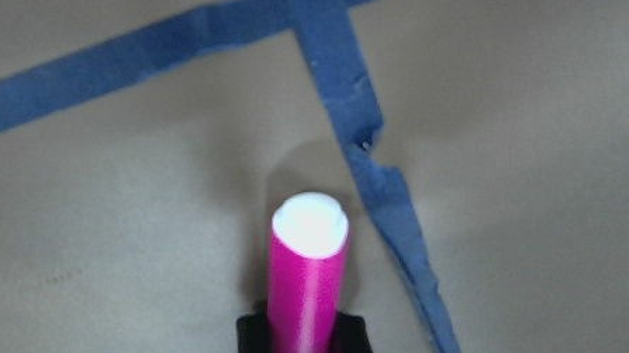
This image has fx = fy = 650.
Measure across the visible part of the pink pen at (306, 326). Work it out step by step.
Actual size ≈ 1.4 cm
Edge pixels: (270, 324), (332, 328)
Apparent size = √((332 - 270)² + (328 - 324)²) = 62 px
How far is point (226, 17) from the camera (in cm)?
11.3
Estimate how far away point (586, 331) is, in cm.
16.7
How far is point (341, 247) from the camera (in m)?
0.130
